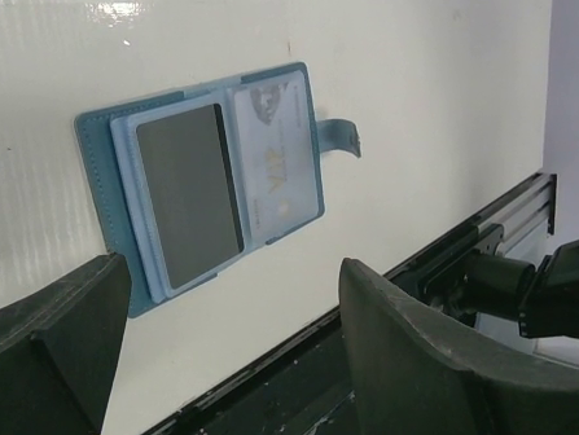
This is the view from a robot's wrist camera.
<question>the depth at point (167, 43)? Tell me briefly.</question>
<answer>The depth is 243 mm.</answer>
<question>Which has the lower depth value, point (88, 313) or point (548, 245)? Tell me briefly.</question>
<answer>That would be point (88, 313).</answer>
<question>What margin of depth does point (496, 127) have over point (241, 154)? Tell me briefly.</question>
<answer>Point (496, 127) is farther by 300 mm.</answer>
